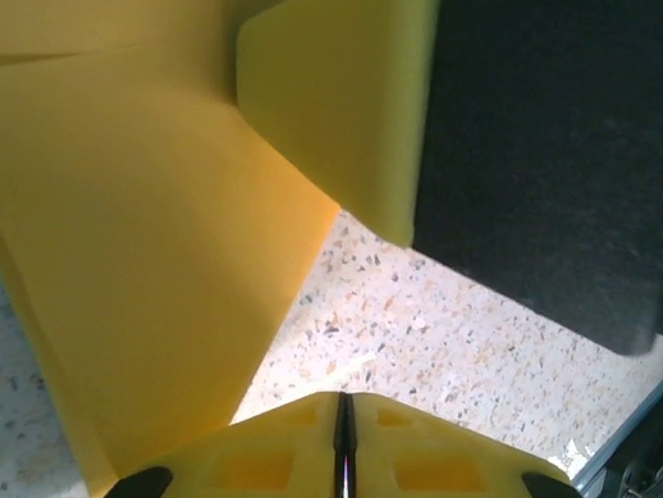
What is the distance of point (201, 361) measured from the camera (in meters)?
0.10

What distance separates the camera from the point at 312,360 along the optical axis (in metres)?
0.12

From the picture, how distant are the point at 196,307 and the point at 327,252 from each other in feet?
0.10

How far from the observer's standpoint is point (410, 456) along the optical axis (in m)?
0.07

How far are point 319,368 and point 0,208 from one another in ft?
0.24

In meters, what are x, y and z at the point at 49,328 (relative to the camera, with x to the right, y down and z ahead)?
(-0.043, 0.012, 0.077)

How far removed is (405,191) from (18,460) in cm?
7.5

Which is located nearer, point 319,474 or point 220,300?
point 319,474

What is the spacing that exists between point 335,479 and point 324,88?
0.162 ft

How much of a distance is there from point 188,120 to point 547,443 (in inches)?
8.71

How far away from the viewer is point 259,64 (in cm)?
7.3

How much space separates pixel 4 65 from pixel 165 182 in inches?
1.04

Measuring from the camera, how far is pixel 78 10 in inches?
2.57

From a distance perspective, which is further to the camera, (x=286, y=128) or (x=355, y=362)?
(x=355, y=362)

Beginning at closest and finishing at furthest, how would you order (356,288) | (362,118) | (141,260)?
(362,118), (141,260), (356,288)

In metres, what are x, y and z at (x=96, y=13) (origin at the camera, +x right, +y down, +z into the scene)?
(-0.032, -0.032, 0.067)

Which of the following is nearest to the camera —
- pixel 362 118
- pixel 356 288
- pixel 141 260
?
pixel 362 118

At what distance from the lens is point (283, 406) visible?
8.2cm

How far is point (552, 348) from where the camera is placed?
0.20 meters

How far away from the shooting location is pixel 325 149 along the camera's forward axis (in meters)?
0.07

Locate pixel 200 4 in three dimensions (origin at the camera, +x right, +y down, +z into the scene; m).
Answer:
(-0.020, -0.037, 0.074)

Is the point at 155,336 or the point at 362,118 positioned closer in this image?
the point at 362,118

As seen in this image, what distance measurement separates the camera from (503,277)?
60 mm
